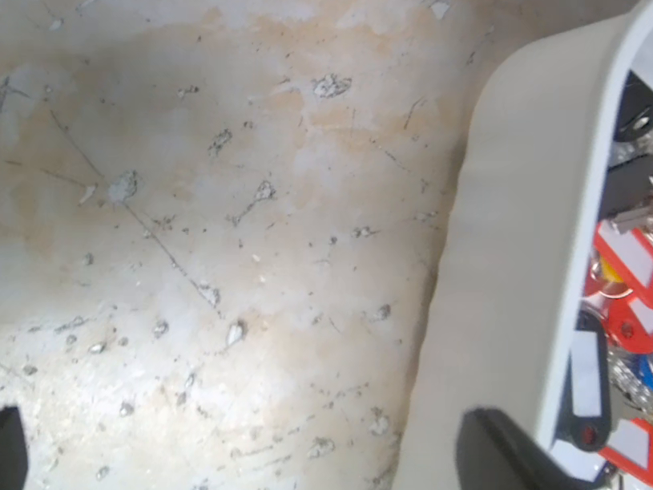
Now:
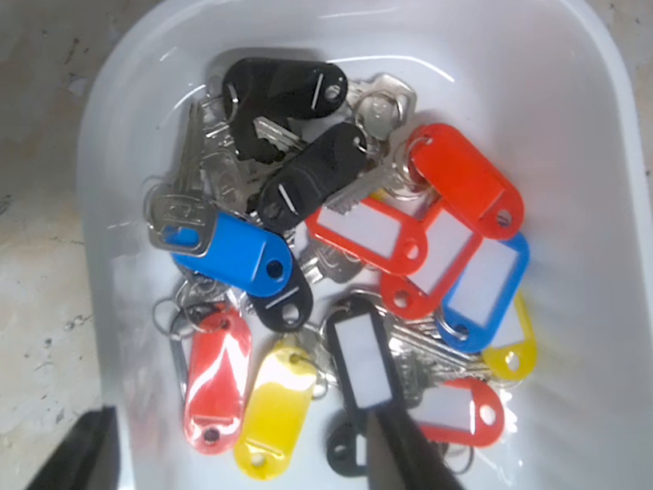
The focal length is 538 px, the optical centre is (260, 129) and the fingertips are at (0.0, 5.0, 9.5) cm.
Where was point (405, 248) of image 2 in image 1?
out of view
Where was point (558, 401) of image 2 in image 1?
out of view
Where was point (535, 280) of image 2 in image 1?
out of view
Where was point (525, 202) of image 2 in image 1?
out of view
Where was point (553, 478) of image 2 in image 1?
out of view
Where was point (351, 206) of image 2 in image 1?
[626, 230]
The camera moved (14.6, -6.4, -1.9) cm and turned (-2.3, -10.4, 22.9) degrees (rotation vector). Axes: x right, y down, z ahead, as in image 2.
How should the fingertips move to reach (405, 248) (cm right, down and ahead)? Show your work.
Match in image 1: out of view, so can't triangulate
Depth by eye ≈ 20.5 cm
Right of the camera ≈ 5.5 cm
Down from the camera ≈ 4.2 cm
From the fingertips = (right, down, depth) − fingertips = (5.5, 4.2, 20.5) − (0.0, 5.0, 9.5) = (5.5, -0.8, 11.0) cm
Between the fingers? no
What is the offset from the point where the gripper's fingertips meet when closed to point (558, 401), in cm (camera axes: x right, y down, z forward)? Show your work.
Match in image 1: out of view, so can't triangulate
Depth by eye ≈ 20.0 cm
Right of the camera ≈ 11.1 cm
Down from the camera ≈ 9.5 cm
From the fingertips = (right, down, depth) − fingertips = (11.1, 9.5, 20.0) − (0.0, 5.0, 9.5) = (11.1, 4.5, 10.5) cm
Between the fingers? no
